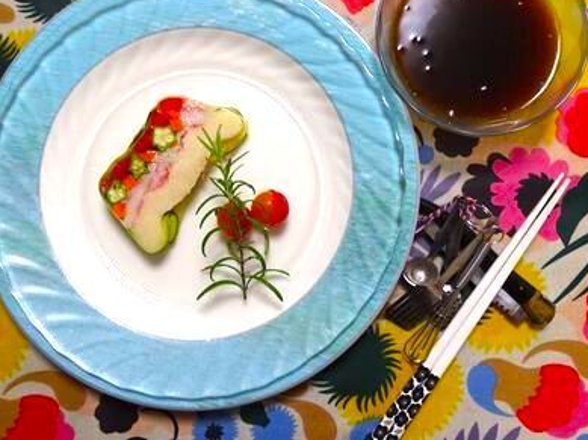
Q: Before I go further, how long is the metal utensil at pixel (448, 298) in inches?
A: 3.6
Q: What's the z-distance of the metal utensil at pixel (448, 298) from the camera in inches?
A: 34.3
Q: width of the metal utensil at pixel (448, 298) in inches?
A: 0.7
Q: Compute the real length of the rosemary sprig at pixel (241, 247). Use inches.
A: 4.0
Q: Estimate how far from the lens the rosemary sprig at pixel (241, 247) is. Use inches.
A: 34.3
